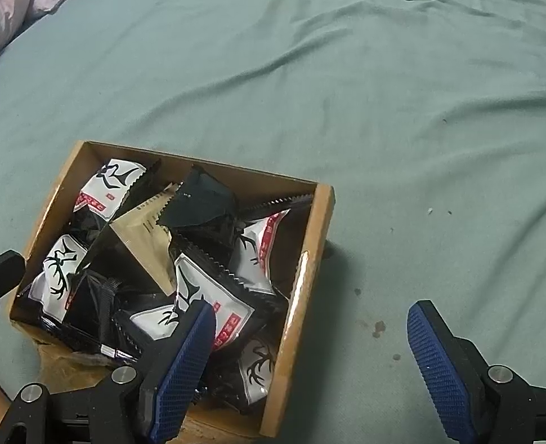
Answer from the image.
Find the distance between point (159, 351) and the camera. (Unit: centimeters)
9
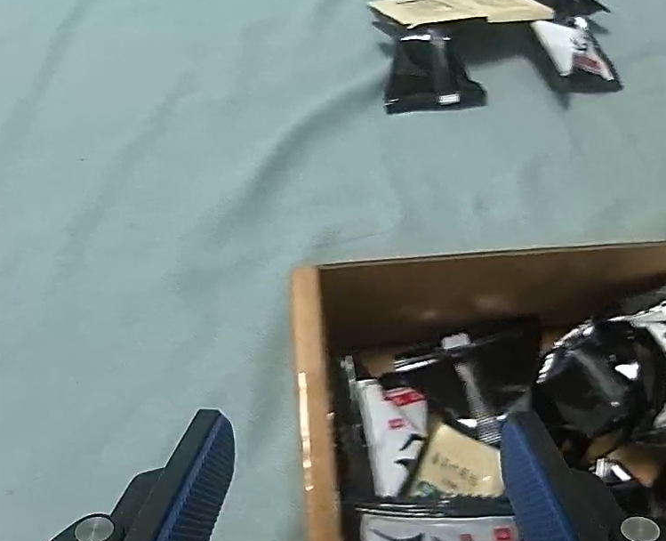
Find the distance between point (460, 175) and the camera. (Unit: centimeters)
26
